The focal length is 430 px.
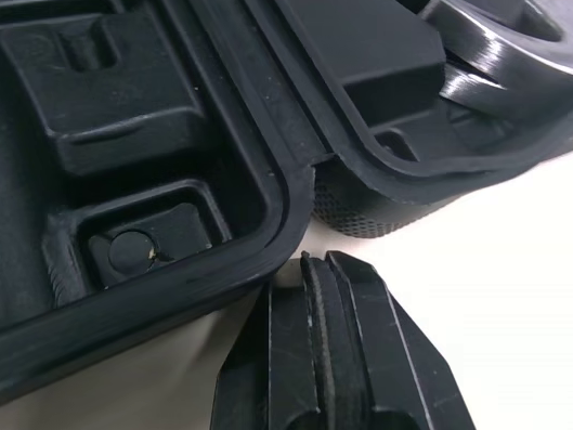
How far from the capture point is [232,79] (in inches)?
3.37

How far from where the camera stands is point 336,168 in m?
0.085

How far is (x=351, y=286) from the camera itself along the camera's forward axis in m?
0.075

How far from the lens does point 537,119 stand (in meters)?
0.114

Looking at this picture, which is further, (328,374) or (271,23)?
(271,23)

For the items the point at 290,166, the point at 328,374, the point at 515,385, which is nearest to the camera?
the point at 328,374

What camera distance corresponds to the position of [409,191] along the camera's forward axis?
0.086 m

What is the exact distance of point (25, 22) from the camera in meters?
0.096

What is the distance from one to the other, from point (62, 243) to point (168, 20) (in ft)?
0.167

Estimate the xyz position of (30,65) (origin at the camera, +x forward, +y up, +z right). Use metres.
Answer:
(0.083, 0.029, -0.050)

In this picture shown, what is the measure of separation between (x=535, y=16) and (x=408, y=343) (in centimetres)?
11.5

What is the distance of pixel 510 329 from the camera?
110mm

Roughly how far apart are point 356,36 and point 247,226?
0.183 ft

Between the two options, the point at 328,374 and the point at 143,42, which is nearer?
the point at 328,374

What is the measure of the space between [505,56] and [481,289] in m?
0.062

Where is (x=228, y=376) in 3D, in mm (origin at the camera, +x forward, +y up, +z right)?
(63, -24, -9)

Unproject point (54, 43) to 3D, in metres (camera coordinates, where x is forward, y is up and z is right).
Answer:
(0.086, 0.034, -0.047)

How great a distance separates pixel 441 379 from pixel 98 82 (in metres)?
0.081

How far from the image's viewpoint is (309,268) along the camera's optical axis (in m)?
0.080

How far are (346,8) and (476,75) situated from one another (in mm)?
40

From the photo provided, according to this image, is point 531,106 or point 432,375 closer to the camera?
point 432,375

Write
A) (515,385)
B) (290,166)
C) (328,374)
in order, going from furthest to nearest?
(515,385)
(290,166)
(328,374)

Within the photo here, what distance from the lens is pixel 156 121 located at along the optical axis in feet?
0.275
